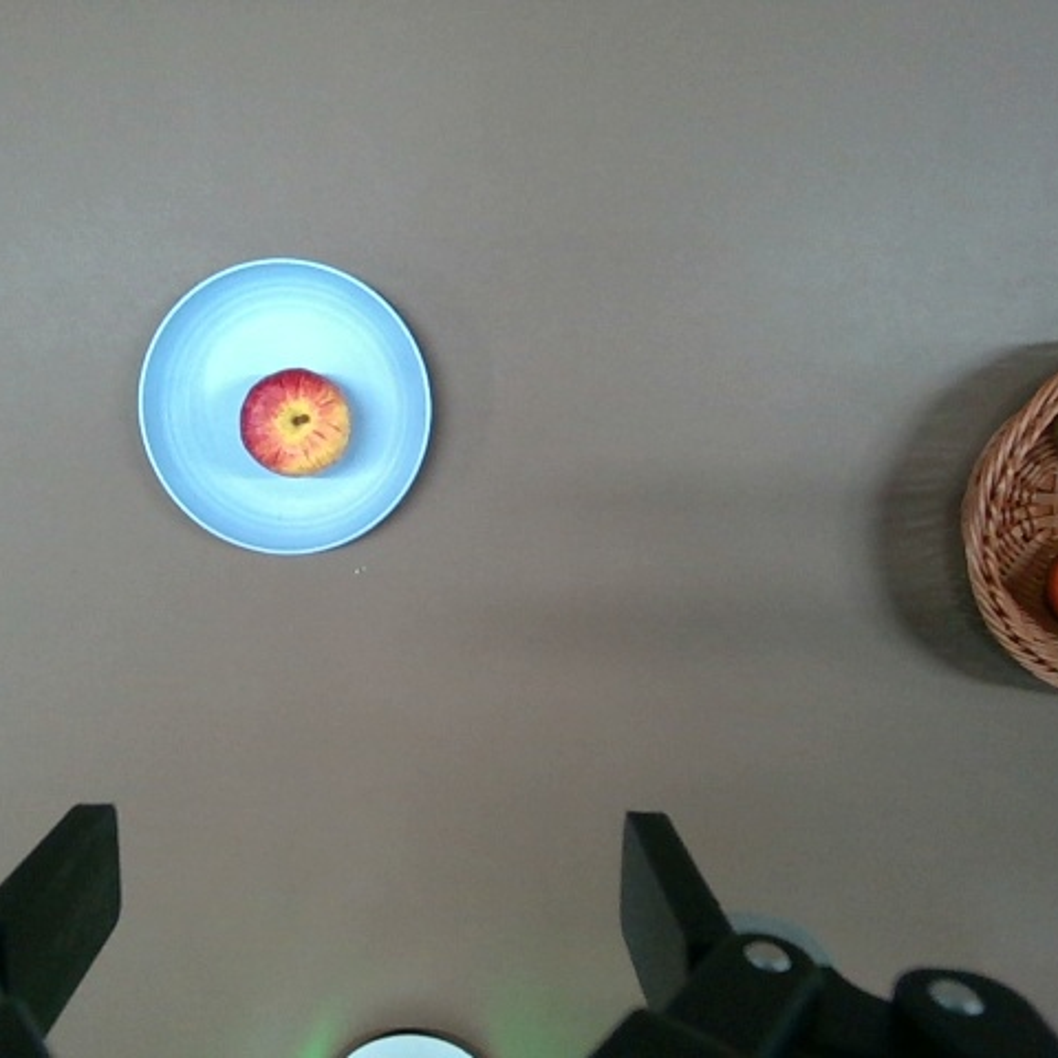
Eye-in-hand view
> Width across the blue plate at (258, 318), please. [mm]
approximately 199 millimeters
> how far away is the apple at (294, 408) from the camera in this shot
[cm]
approximately 53.9 centimeters
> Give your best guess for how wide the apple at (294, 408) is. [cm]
approximately 6.8 centimeters
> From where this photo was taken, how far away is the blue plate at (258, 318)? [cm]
approximately 58.7 centimeters
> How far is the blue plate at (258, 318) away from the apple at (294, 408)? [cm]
approximately 9.0 centimeters
